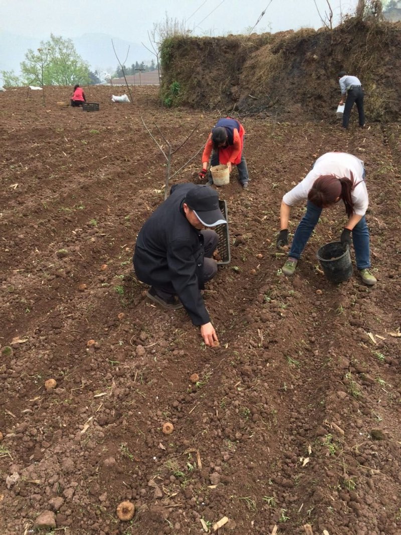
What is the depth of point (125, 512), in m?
2.080
